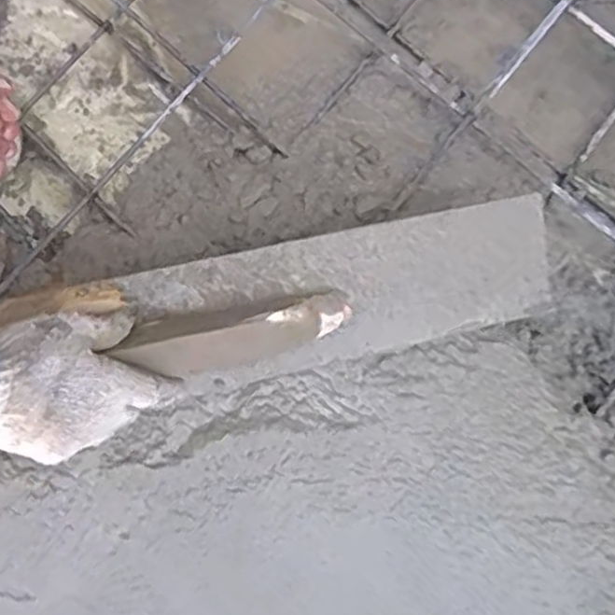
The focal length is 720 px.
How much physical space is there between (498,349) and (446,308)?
92mm

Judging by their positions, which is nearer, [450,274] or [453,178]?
[450,274]

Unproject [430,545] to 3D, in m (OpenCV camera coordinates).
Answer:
(0.104, 0.210, 0.720)

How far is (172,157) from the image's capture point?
771 mm

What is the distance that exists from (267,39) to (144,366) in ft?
1.504

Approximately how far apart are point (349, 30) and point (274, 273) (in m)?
0.370

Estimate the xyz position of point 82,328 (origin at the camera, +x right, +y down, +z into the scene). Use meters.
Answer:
(-0.166, 0.015, 0.515)

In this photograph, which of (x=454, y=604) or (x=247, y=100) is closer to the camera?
(x=454, y=604)

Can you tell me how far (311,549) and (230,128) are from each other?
434 millimetres

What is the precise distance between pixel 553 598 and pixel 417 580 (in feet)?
0.404

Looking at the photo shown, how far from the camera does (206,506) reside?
2.256 ft

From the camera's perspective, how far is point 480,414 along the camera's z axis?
737 millimetres

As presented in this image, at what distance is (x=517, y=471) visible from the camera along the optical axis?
74.1 cm

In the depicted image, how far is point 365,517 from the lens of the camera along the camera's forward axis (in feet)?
2.335

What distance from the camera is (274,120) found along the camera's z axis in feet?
2.640

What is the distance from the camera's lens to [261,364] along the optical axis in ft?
2.101

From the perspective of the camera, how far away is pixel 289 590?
27.38 inches

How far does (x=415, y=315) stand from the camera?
2.243ft

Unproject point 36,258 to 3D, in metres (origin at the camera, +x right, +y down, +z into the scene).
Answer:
(-0.288, -0.052, 0.729)

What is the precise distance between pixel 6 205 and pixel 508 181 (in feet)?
1.814

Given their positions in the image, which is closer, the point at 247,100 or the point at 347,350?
the point at 347,350
